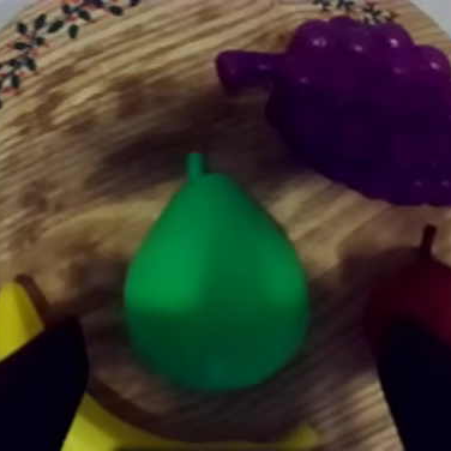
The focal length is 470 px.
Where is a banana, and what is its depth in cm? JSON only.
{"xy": [14, 319], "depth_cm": 16.8}
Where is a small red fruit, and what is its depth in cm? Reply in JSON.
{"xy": [427, 300], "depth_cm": 15.8}
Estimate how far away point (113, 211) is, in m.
0.194
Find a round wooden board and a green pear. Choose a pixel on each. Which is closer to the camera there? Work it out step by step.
Round wooden board: pixel (38, 156), depth ≈ 19.1 cm
Green pear: pixel (212, 288), depth ≈ 14.5 cm
Depths: 14.5 < 19.1
Answer: green pear
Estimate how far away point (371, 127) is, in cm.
15.6
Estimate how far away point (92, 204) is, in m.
0.193
